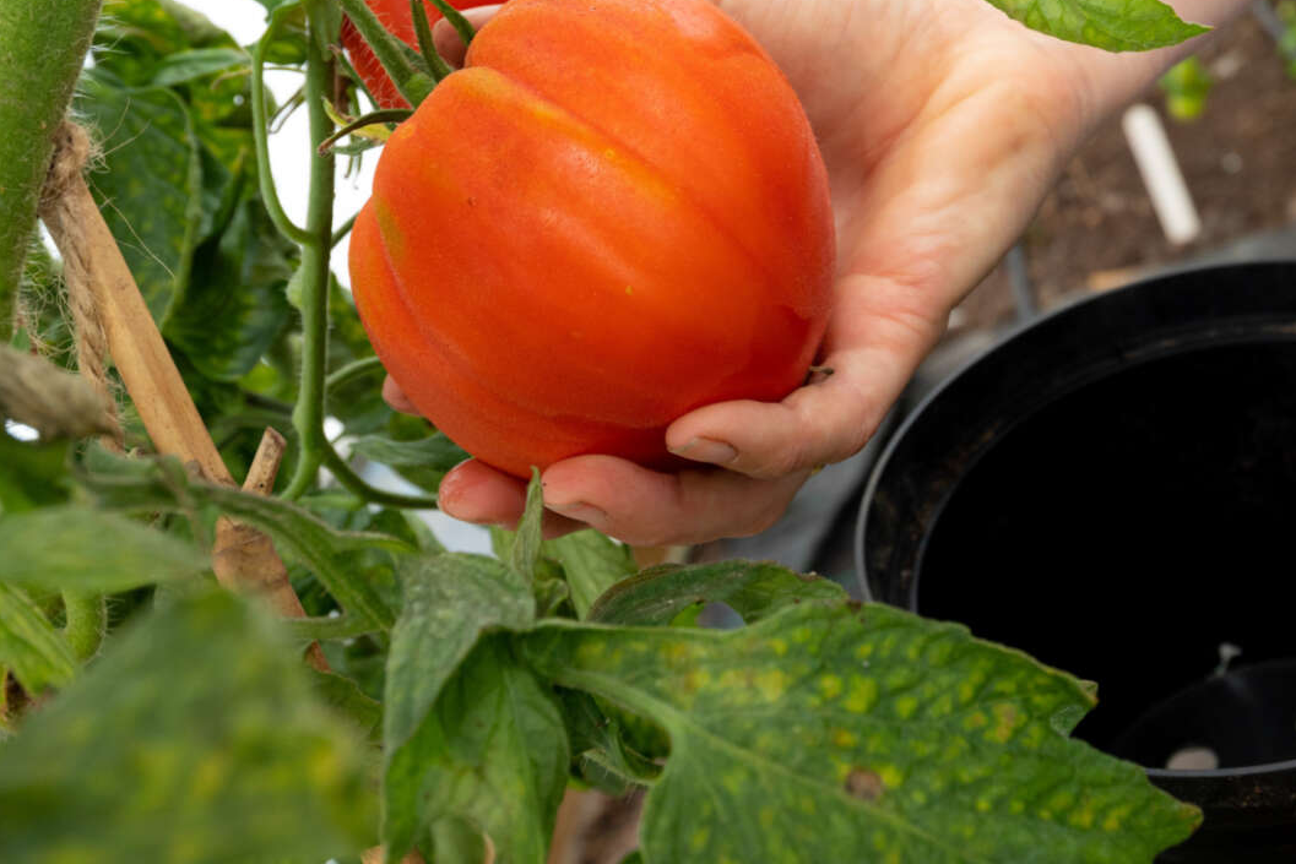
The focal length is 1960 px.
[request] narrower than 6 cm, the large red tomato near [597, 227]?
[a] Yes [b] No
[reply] b
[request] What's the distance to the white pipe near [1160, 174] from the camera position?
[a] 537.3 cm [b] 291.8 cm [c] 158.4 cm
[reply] c
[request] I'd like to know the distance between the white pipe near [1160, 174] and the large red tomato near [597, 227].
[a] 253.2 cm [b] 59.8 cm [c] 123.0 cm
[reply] c
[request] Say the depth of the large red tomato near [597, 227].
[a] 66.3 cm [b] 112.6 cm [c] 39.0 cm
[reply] c
